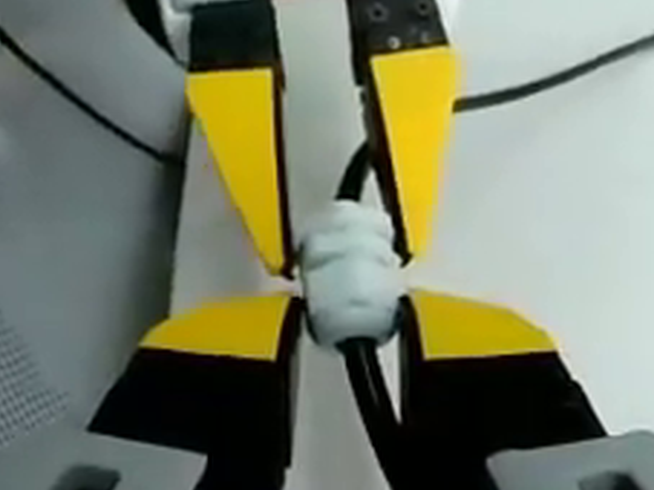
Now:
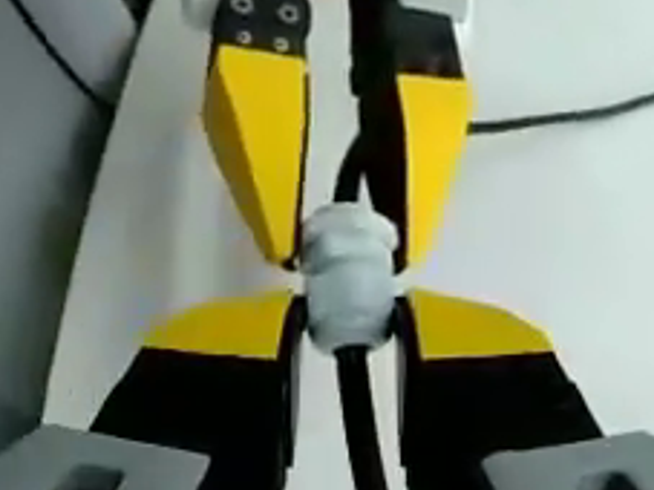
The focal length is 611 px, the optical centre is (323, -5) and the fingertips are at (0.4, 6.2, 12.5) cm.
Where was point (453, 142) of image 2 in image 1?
[440, 113]
